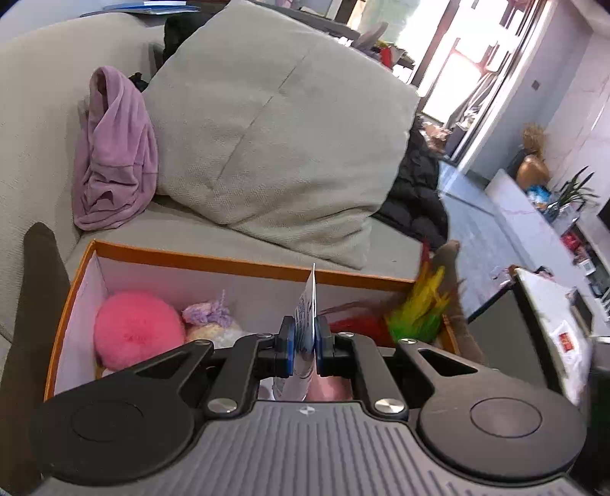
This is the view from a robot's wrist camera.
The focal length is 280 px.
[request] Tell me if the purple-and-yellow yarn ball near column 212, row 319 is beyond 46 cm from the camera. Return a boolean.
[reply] False
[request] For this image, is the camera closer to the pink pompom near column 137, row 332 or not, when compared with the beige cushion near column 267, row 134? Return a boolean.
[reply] True
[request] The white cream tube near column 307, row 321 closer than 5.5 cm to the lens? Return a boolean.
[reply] False
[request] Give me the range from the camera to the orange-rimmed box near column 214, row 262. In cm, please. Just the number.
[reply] 19
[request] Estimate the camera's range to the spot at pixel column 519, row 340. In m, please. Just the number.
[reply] 0.58
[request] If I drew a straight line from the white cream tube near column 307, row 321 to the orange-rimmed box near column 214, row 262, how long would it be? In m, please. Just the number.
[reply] 0.09
